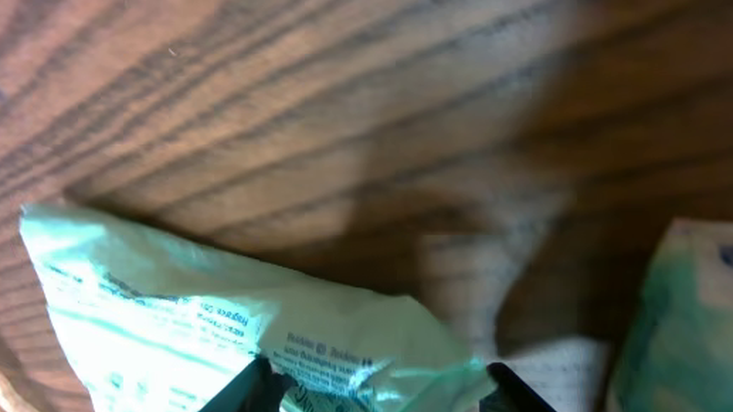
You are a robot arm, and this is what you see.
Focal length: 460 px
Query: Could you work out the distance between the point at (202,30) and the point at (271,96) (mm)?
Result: 19 millimetres.
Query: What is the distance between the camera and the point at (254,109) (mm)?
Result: 96 millimetres.
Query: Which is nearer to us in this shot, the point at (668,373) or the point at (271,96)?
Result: The point at (668,373).
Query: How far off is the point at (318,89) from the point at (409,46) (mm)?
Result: 20 millimetres.
